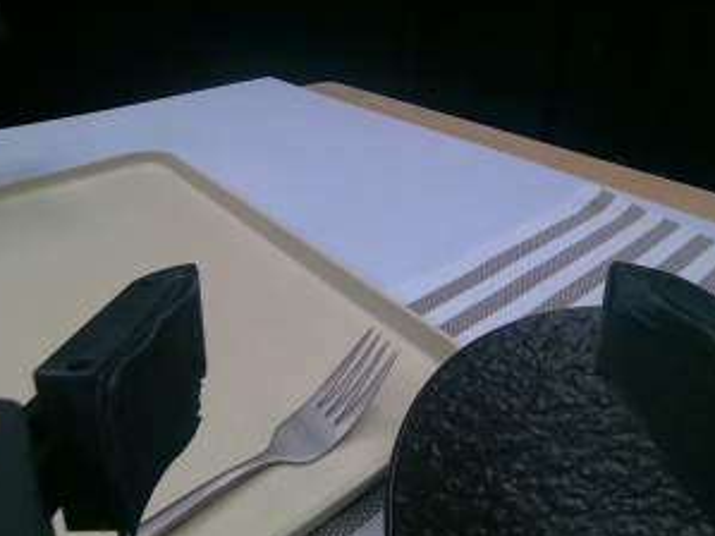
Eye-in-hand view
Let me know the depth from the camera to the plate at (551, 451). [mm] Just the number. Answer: 189
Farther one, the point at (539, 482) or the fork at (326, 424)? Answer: fork at (326, 424)
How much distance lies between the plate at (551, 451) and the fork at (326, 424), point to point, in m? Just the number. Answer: 0.09
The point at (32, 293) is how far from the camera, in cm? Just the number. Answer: 29
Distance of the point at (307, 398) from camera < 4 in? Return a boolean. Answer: False
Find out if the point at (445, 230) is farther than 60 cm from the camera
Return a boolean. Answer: False
